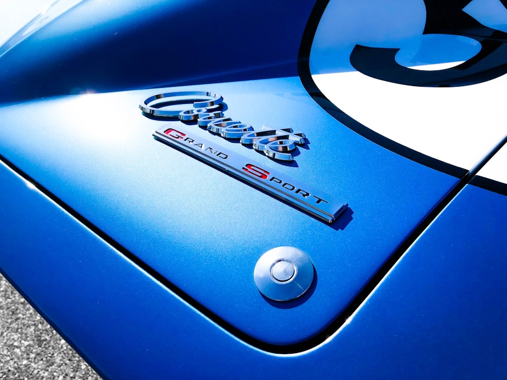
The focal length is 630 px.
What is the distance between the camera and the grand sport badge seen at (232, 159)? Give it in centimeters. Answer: 49.8 centimeters
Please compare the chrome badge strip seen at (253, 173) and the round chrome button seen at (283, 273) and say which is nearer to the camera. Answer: The round chrome button
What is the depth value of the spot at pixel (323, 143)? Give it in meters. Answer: 0.506 meters
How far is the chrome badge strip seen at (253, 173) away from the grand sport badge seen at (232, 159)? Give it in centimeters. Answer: 2.4 centimeters
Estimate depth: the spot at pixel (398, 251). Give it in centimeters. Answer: 42.7 centimeters
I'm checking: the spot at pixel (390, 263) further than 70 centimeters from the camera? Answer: No
